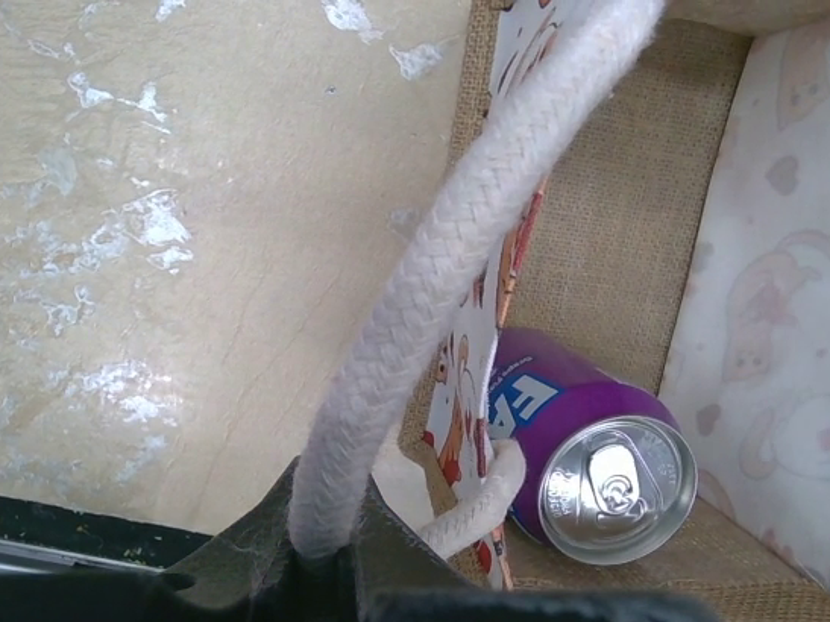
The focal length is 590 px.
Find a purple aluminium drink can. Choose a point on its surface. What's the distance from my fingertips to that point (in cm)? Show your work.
Where the fingertips would meet: pixel (330, 468), depth ≈ 14.8 cm
Purple aluminium drink can: pixel (606, 493), depth ≈ 18.8 cm
Ahead = object depth − fingertip depth = 18.8 − 14.8 = 4.0 cm
Right of the fingertips ≈ 8.6 cm
Down from the fingertips ≈ 1.5 cm
Distance = √(ahead² + right² + down²) = √(4.0² + 8.6² + 1.5²) = 9.6 cm
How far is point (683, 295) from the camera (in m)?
0.290
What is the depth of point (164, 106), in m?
0.253
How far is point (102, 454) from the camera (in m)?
0.293
